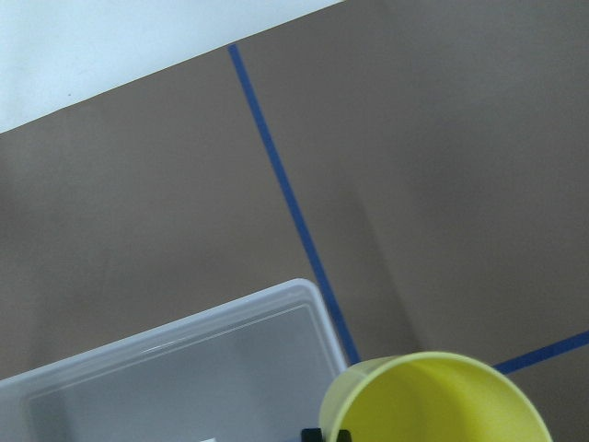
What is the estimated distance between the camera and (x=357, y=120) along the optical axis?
1.424ft

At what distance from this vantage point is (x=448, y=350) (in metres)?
0.379

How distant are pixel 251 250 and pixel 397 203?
14.7 cm

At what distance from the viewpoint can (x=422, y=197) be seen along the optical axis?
0.411 m

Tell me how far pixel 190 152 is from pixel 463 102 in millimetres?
281

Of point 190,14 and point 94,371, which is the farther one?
point 190,14

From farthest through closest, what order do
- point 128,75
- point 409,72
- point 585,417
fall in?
point 128,75 → point 409,72 → point 585,417

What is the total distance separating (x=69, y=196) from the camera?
1.451 ft

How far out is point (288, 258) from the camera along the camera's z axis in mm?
409

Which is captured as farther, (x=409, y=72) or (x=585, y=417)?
(x=409, y=72)

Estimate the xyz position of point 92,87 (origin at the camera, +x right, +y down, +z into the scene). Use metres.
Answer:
(-0.256, -0.173, 0.541)

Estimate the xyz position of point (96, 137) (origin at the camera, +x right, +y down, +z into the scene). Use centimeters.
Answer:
(-21.1, -9.1, 45.5)

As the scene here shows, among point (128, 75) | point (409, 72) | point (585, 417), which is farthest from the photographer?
point (128, 75)

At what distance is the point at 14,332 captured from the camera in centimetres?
41.6

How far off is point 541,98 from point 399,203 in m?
0.179

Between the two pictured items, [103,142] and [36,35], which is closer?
[103,142]

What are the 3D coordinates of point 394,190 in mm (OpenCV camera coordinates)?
(96, -32, 415)

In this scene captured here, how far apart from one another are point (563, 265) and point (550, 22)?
0.253 m

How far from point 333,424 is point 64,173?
401 millimetres

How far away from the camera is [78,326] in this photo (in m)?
0.412

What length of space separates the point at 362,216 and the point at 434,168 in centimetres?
8.6

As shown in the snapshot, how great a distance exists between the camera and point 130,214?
0.432 metres

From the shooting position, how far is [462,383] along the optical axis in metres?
0.212
